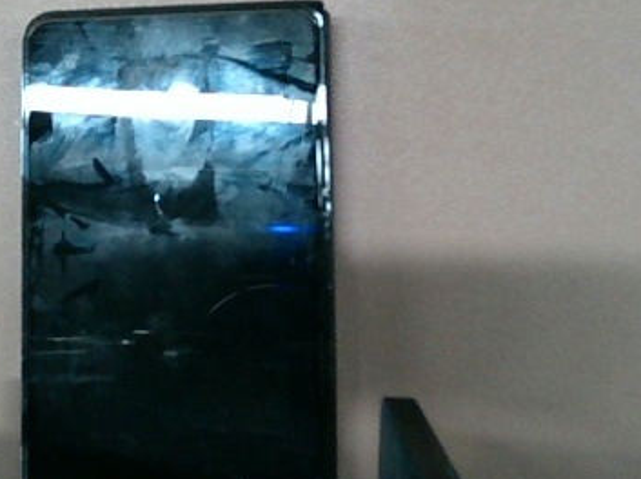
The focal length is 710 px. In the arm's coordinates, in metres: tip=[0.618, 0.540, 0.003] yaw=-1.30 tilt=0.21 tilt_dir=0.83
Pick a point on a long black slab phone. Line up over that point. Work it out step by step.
Long black slab phone: pixel (178, 303)
Where the gripper would land: (179, 414)
Gap right in the image ≈ 0.000 m
Gap up in the image ≈ 0.026 m
Image right, in the arm's axes = (cos(yaw), sin(yaw)) = (cos(-1.30), sin(-1.30)) = (0.267, -0.964)
Image up, in the arm's axes = (-sin(yaw), cos(yaw)) = (0.964, 0.267)
Move = gap right × image right + gap up × image up = 0.000 × (0.267, -0.964) + 0.026 × (0.964, 0.267) = (0.025, 0.007) m
Goal = tip + move = (0.618, 0.540) + (0.025, 0.007) = (0.643, 0.547) m
Length of the move = √(0.025² + 0.007²) = 0.026 m
Lined up to begin with (within 0.02 m)? 0.026 ≥ 0.02, so no
